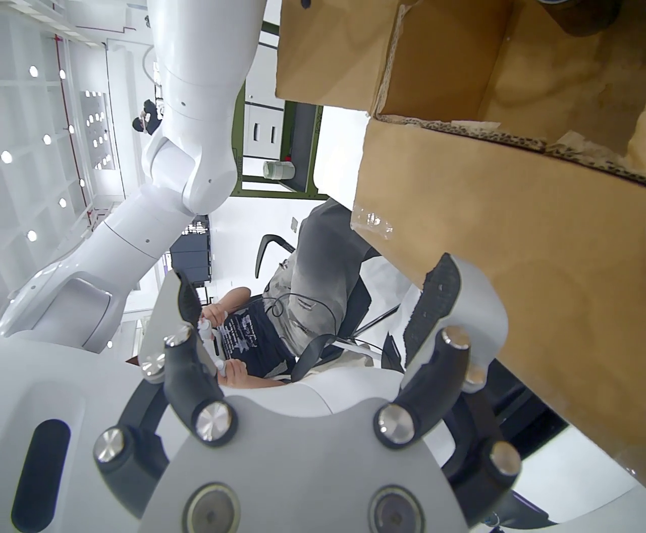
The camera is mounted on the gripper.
(1) How much distance separates the camera from pixel 535,72?
Solution: about 21.5 cm
(2) Is it pixel 288,164 or pixel 79,130 that's closer to the camera?
Solution: pixel 288,164
(3) Is pixel 88,246 nearer to the point the photo was taken from than pixel 169,278? (yes/no)
Solution: no
(4) Estimate how far from the lens pixel 313,325 is.
Solution: about 75.2 cm
(5) What depth would a depth sensor at the camera report for pixel 87,454?
Solution: about 15.0 cm
(6) Give an estimate of the distance between pixel 535,72 and pixel 79,130.
Solution: about 785.5 cm
